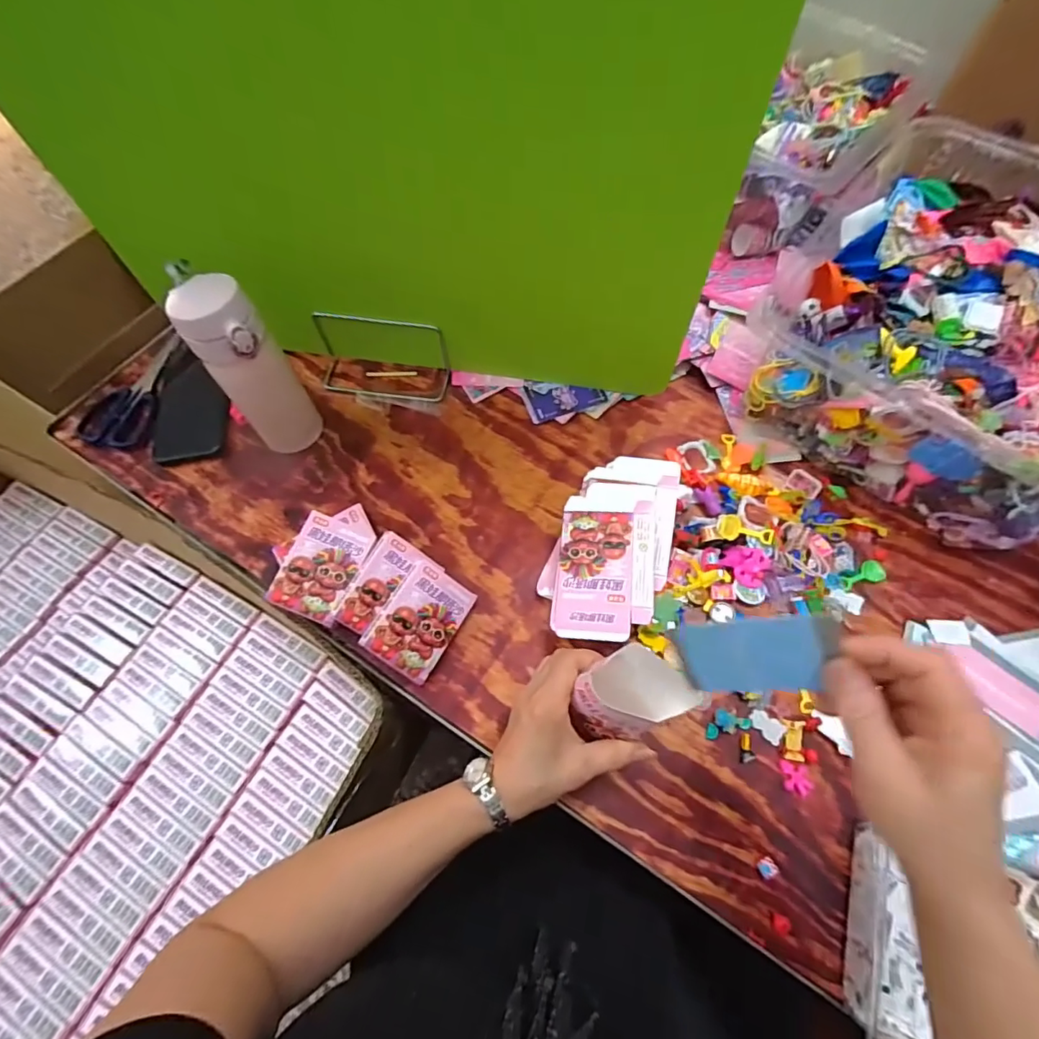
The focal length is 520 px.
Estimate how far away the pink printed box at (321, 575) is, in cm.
48.4
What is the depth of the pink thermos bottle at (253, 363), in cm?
50.2
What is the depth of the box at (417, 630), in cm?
46.9
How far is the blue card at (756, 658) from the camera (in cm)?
29.1
